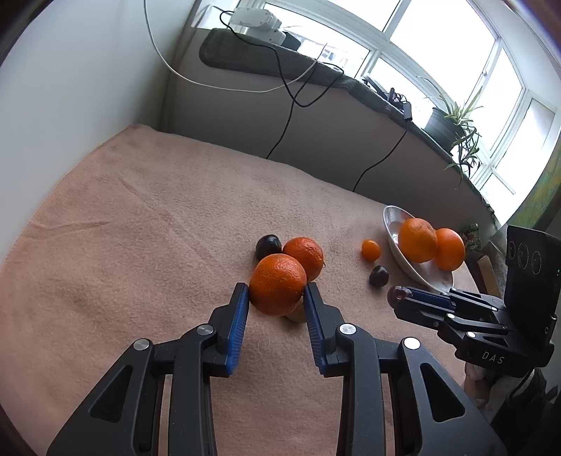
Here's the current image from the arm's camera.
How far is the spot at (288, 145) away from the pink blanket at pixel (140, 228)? about 14.7 in
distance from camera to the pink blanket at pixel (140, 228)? about 6.3 in
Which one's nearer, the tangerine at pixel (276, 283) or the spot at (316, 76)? the tangerine at pixel (276, 283)
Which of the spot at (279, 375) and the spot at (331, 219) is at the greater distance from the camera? the spot at (331, 219)
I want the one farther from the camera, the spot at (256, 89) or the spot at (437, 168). the spot at (437, 168)
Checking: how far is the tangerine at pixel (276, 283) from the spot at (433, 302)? about 6.0 in
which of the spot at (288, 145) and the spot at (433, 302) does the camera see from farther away the spot at (288, 145)
